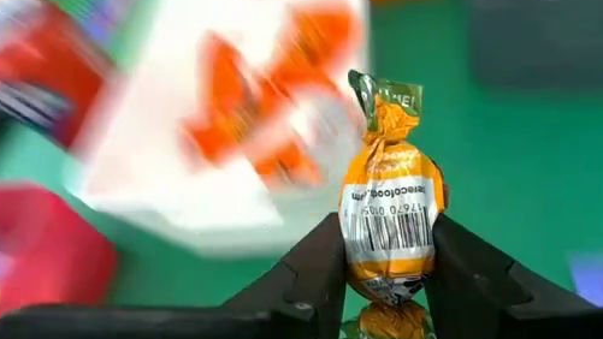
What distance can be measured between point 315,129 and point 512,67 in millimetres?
119

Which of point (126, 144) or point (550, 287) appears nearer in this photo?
point (550, 287)

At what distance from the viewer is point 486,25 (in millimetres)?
202

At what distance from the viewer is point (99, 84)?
246mm

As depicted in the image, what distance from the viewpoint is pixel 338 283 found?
0.263 ft

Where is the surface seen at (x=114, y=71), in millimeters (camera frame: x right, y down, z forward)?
(-120, -64, 260)

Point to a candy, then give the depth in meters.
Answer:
(391, 210), 0.086 meters

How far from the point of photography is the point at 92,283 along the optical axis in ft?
0.795

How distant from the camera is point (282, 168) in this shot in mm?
228

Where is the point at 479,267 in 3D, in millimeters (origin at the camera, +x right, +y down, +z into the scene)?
(33, 18, 69)

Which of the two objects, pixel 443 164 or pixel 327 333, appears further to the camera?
pixel 443 164

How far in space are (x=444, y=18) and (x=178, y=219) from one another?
0.231 m

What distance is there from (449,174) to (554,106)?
7.5 centimetres

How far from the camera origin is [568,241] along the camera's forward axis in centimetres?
17.6

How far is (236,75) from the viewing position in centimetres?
28.2

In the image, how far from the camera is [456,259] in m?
0.073

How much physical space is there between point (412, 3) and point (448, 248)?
272 millimetres

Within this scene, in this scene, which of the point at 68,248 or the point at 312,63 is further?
the point at 312,63
